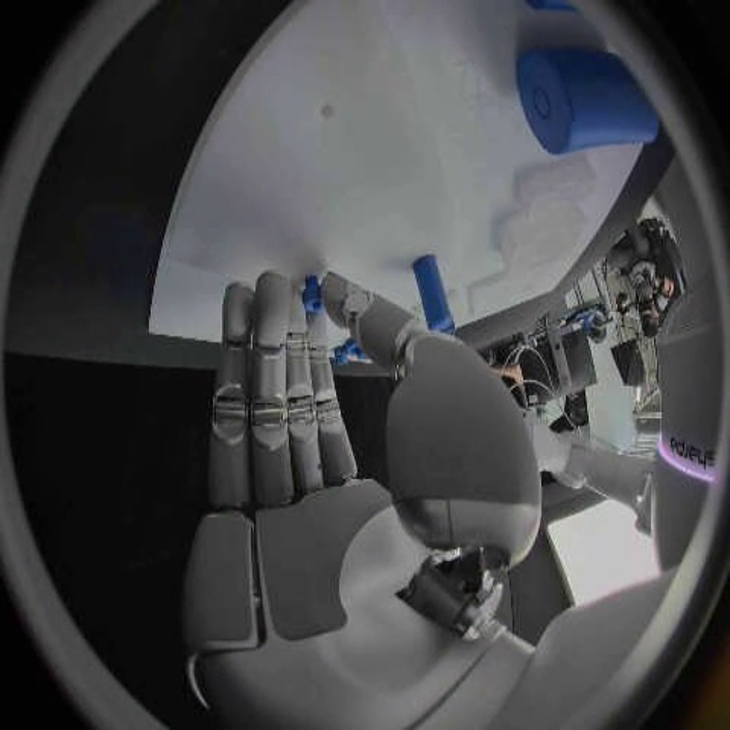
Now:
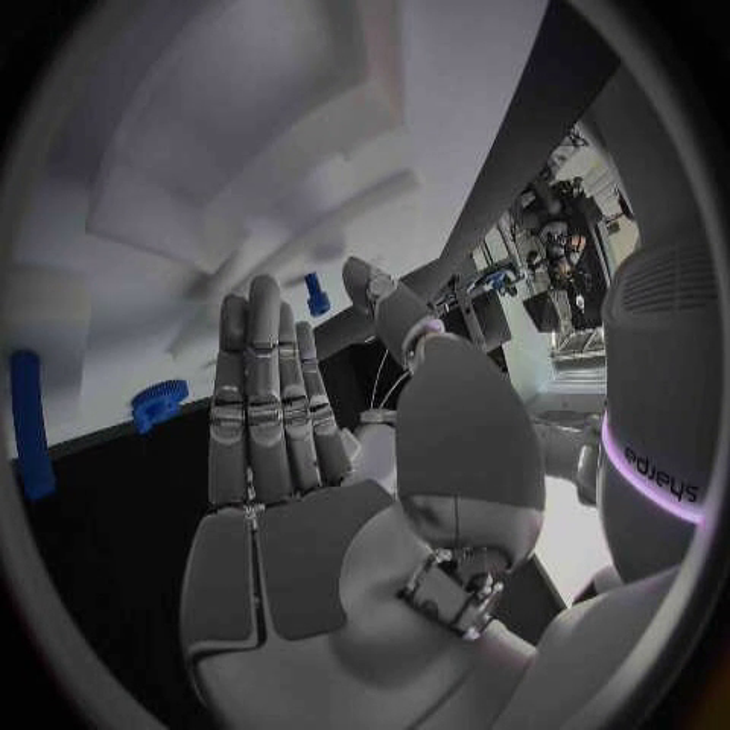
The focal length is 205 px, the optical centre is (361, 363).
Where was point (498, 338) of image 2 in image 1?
[583, 380]
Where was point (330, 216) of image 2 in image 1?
[524, 265]
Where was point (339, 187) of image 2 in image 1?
[533, 255]
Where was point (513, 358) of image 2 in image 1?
[596, 406]
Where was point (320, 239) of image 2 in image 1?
[515, 273]
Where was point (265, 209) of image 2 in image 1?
[512, 257]
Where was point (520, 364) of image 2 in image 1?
[603, 414]
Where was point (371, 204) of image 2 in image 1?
[538, 262]
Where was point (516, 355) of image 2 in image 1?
[599, 403]
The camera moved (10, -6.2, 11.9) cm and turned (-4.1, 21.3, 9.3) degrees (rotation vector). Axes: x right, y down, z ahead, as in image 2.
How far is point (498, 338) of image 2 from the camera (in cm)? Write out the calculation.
Same point in image 1: (583, 380)
Lens distortion: too large to triangulate
Depth by eye ≈ 117.1 cm
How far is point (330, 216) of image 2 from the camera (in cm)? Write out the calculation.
Same point in image 1: (524, 265)
Lens distortion: too large to triangulate
Depth by eye ≈ 8.8 cm
